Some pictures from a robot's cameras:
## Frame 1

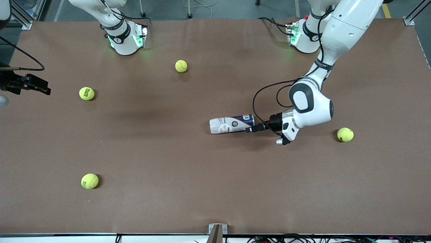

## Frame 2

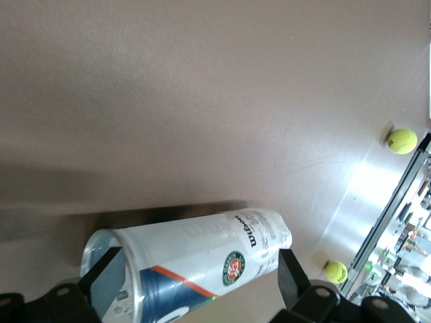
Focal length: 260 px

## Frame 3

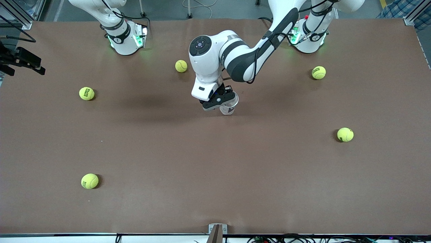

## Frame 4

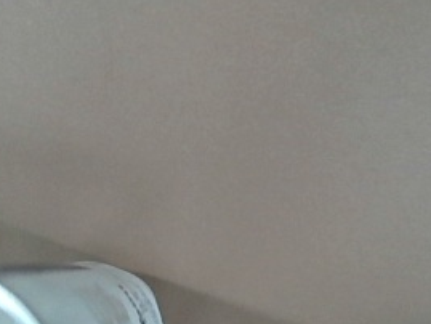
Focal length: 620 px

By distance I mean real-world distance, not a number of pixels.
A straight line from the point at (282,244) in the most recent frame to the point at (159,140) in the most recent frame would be 8.4 cm long.
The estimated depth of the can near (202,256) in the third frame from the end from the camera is 19.1 cm.
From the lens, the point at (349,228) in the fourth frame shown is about 32.2 cm away.
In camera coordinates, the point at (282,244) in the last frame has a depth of 32.4 cm.
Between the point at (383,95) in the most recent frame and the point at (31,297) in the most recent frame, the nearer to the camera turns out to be the point at (31,297) in the most recent frame.
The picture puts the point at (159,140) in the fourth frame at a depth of 32.7 cm.
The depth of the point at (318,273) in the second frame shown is 82.7 cm.
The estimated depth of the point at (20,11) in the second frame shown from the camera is 11.8 cm.
